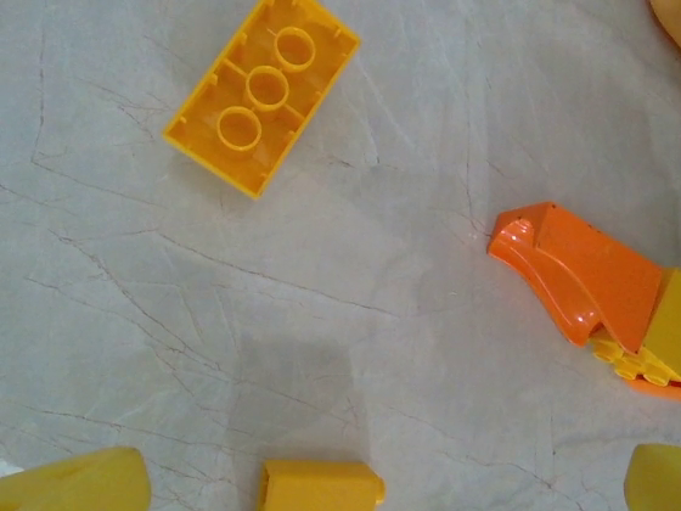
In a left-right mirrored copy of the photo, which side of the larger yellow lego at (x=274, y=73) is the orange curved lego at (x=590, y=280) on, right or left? left
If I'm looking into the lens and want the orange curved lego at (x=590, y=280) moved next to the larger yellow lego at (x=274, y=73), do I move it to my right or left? right
